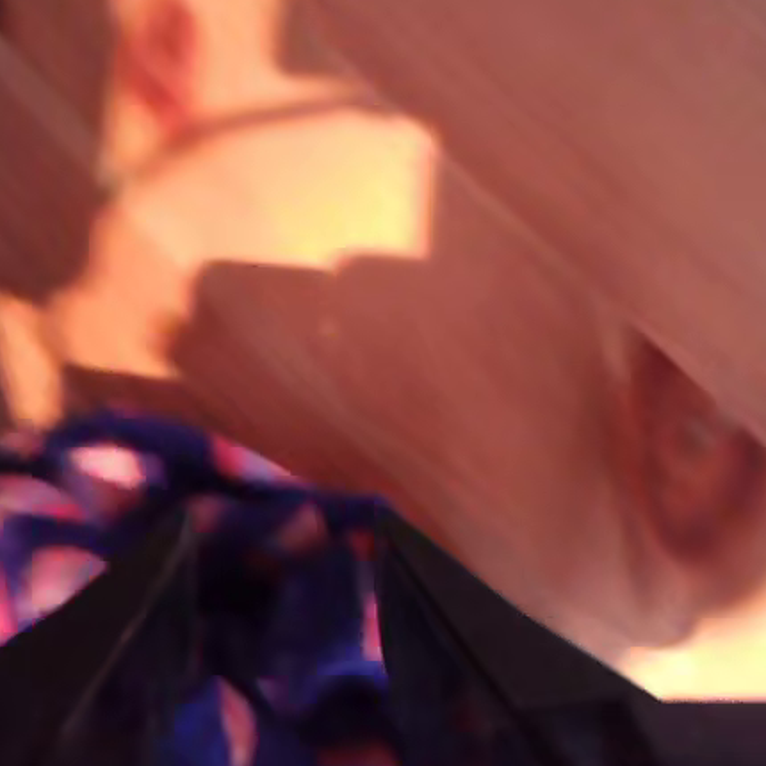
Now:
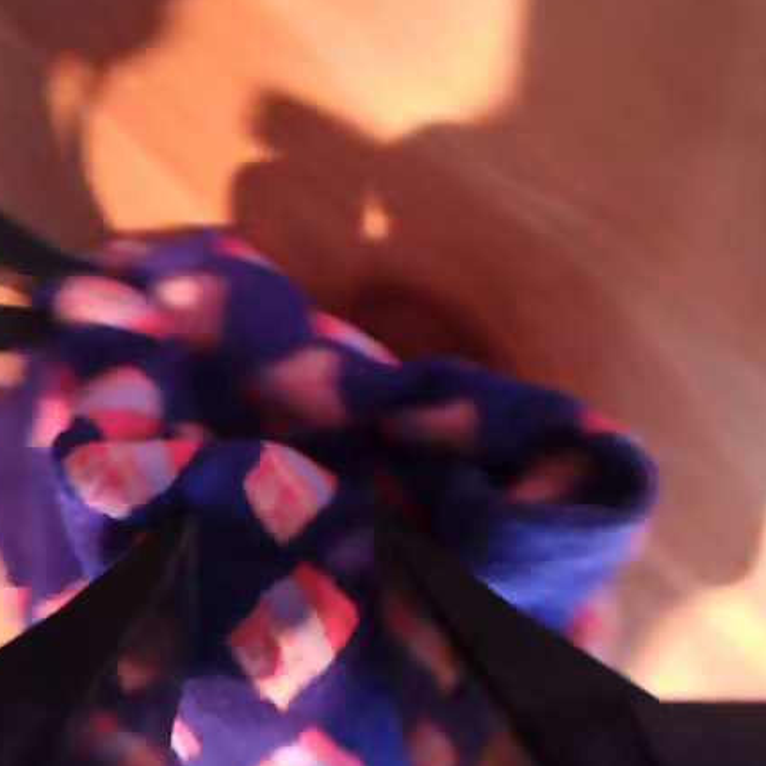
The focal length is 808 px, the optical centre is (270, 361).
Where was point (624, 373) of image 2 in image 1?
hidden
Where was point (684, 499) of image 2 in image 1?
hidden
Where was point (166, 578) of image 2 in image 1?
on the gripper
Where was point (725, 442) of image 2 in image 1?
hidden
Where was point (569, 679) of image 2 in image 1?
on the gripper
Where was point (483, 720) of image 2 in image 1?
on the gripper
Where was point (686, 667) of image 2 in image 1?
out of view
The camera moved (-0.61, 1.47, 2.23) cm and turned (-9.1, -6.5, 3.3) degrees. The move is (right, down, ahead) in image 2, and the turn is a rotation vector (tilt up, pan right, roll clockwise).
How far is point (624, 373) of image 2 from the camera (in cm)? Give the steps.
Same point in image 1: hidden, so can't triangulate
Depth by eye ≈ 14.2 cm
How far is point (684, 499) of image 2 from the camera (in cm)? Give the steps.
Same point in image 1: hidden, so can't triangulate
Depth by eye ≈ 14.4 cm
